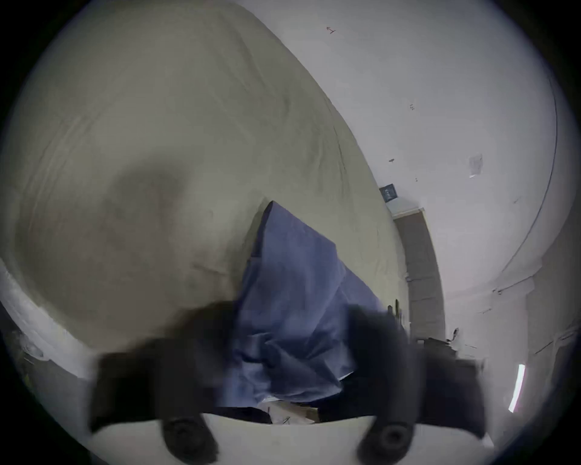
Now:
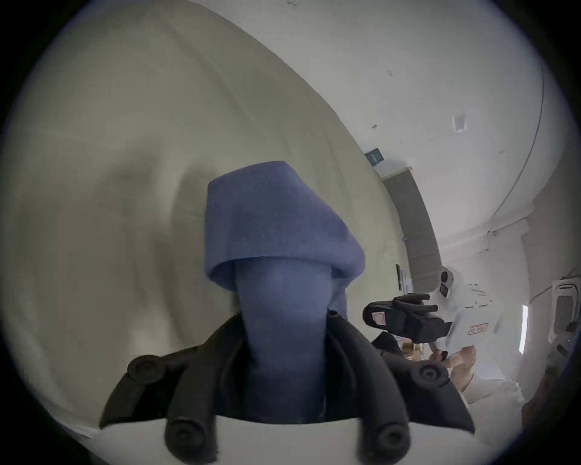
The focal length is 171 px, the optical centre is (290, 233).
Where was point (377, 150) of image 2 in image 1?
[391, 186]
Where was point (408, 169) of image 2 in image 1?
[420, 210]
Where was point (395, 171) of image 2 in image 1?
[407, 211]
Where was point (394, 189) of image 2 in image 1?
[404, 229]
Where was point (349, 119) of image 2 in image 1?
[367, 147]
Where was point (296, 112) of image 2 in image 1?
[304, 98]
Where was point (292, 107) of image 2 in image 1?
[301, 94]
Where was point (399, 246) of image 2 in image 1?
[401, 283]
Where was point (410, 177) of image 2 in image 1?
[422, 220]
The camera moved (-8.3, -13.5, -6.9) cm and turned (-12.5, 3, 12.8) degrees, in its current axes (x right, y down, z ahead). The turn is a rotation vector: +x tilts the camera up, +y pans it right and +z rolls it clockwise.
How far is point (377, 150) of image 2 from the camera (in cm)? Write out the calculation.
Match in image 1: (391, 186)
Lens distortion: too large to triangulate
Depth: about 122.8 cm
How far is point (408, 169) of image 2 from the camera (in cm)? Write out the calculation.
Match in image 1: (420, 210)
Lens distortion: too large to triangulate
Depth: about 132.0 cm
